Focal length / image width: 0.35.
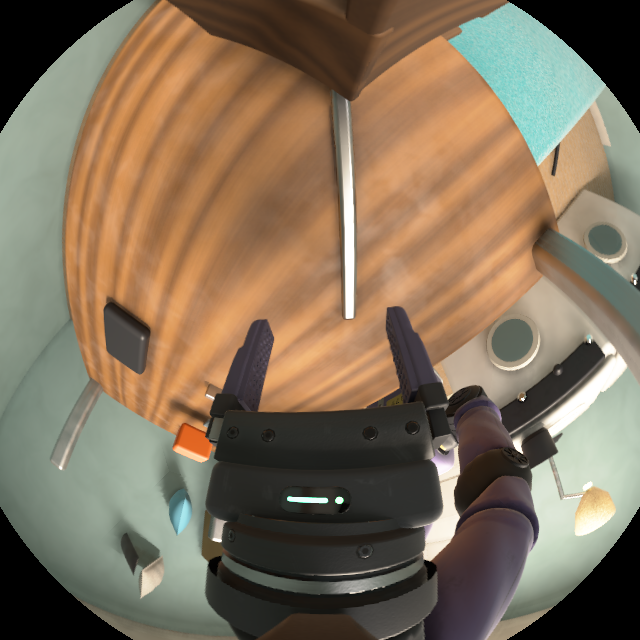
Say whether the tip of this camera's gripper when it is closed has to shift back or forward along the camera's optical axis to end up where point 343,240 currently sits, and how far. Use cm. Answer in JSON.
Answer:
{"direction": "forward", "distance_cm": 4.8}

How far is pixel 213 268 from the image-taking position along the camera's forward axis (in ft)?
0.673

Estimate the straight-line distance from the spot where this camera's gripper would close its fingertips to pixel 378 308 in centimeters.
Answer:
11.7

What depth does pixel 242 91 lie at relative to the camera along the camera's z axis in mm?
103

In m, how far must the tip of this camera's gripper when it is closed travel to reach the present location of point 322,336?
0.128

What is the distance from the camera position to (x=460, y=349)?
1.091m

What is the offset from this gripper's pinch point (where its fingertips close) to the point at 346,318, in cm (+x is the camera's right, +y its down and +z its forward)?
(2.3, -0.4, 9.8)

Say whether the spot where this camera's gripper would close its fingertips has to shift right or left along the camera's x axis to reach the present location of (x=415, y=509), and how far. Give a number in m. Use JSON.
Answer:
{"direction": "right", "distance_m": 0.020}

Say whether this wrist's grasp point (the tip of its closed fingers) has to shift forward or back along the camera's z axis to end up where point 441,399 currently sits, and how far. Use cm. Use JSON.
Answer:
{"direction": "back", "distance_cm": 5.9}

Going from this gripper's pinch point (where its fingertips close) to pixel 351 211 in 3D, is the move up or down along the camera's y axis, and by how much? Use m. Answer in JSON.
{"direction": "up", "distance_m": 0.088}

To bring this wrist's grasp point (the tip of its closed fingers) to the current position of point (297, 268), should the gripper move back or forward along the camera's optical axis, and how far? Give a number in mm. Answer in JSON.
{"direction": "forward", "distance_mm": 75}

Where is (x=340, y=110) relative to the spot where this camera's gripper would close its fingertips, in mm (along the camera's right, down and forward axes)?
(11, -154, -19)

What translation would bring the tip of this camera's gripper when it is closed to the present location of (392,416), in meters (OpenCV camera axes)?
(0.018, 0.028, -0.068)

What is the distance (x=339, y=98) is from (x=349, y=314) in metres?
0.197

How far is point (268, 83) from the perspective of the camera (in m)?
0.100

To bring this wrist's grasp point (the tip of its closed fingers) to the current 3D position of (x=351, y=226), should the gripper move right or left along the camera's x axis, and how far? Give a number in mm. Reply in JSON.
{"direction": "right", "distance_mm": 21}

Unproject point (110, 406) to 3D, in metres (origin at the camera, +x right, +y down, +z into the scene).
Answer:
(-2.024, 0.836, 1.360)

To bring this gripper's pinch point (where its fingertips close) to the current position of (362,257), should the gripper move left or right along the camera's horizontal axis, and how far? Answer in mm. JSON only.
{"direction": "right", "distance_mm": 35}
